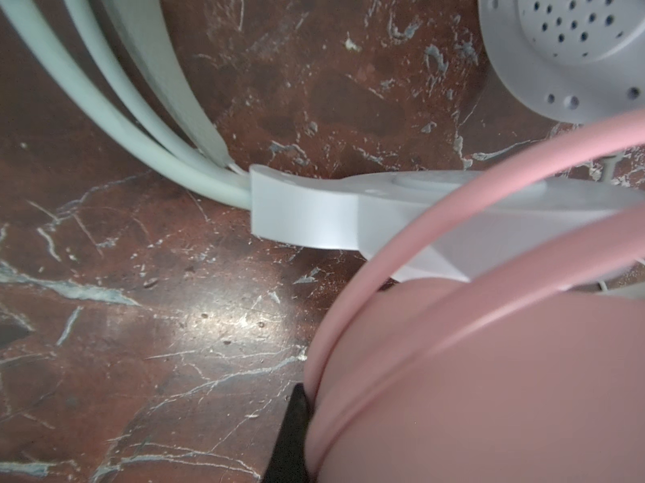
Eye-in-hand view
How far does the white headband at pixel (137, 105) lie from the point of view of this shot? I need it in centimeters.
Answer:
Looks like 9.9 centimeters.
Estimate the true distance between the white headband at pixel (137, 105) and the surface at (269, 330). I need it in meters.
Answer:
approx 0.121 meters
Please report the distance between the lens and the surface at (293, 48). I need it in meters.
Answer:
0.120 meters from the camera.
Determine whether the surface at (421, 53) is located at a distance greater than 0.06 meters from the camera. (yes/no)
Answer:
yes
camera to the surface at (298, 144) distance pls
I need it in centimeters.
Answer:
13.3 centimeters from the camera.
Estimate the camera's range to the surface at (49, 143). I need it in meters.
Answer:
Depth: 0.102 meters.
